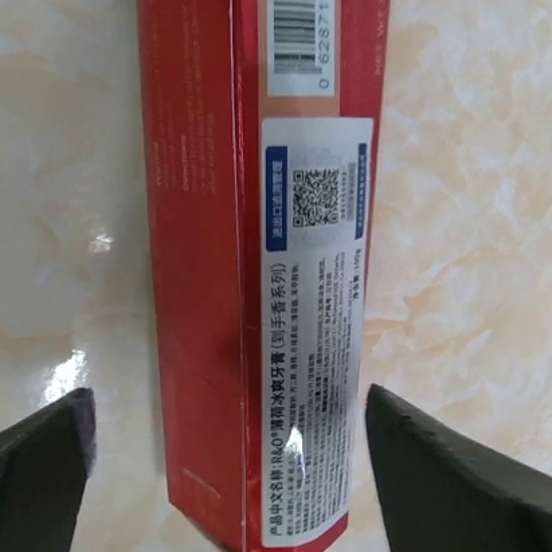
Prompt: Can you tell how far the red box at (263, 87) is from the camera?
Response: approximately 10.8 cm

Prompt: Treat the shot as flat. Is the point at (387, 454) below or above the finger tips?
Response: below

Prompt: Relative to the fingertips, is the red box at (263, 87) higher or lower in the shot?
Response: higher

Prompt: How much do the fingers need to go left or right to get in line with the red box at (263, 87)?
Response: 0.8 cm to the right

